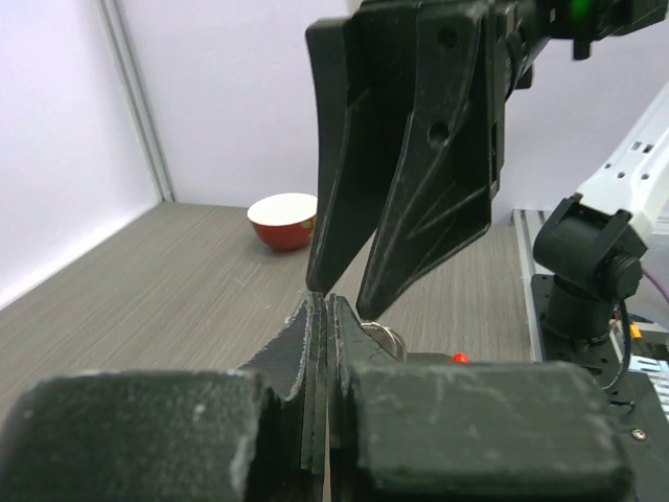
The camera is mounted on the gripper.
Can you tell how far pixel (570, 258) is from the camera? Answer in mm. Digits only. 380
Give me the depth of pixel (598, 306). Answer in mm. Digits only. 404
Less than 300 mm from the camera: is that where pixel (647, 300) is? no
